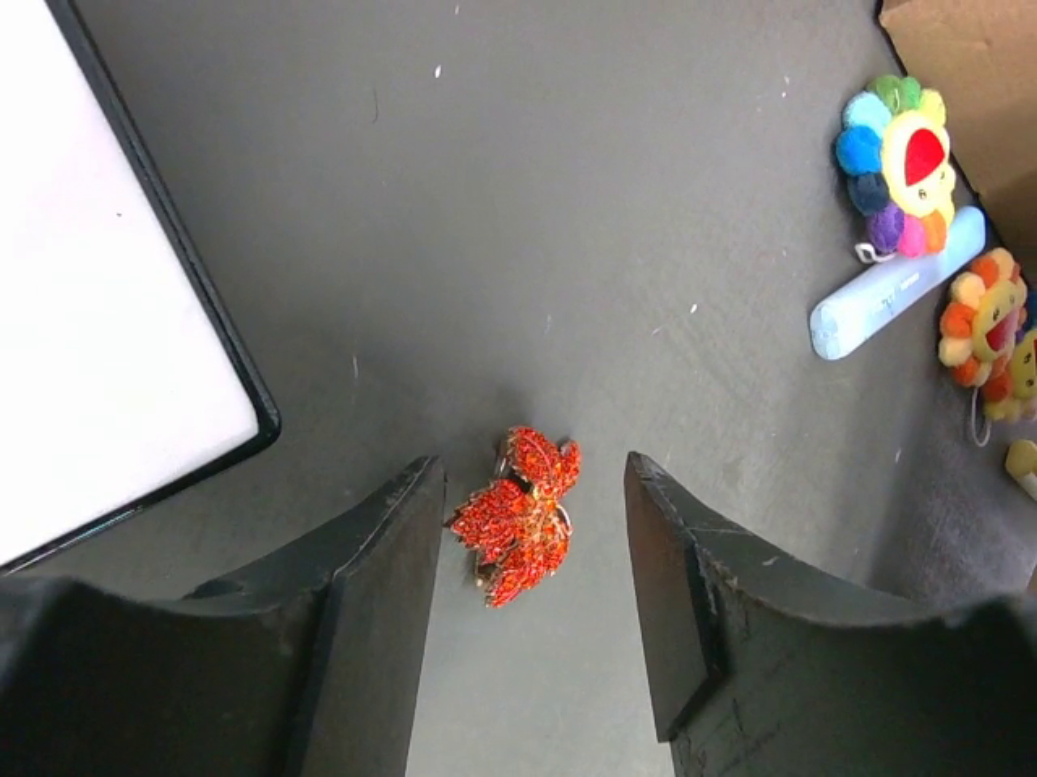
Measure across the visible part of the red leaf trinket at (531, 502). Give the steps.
Actual span ≈ 4.5 cm
Edges: (477, 582), (573, 441)
Apparent span = √((573 − 477)² + (582 − 441)²) = 171 px
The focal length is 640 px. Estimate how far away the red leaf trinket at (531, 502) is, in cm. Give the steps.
Depth = focal length × actual span ÷ apparent span = 640 × 4.5 ÷ 171 = 16.8 cm
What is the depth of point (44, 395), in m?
0.088
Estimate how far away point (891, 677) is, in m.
0.043
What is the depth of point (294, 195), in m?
0.127
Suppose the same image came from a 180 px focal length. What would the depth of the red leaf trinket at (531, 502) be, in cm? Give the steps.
Depth = focal length × actual span ÷ apparent span = 180 × 4.5 ÷ 171 = 4.7 cm
